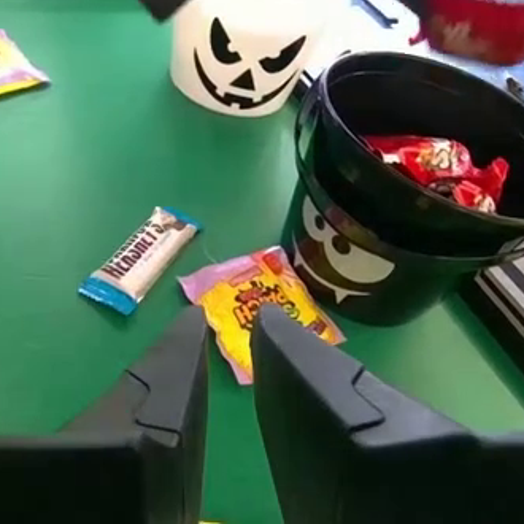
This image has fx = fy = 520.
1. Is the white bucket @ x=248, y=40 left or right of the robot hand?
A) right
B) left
A) right
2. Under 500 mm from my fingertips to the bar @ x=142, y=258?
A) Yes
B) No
A) Yes
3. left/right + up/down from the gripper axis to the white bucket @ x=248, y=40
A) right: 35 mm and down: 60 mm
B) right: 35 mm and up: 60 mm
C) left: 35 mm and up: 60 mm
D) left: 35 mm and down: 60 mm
B) right: 35 mm and up: 60 mm
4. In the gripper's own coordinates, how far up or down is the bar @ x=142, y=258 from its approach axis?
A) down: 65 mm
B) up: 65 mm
A) down: 65 mm
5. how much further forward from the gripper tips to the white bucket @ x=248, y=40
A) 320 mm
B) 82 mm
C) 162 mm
A) 320 mm
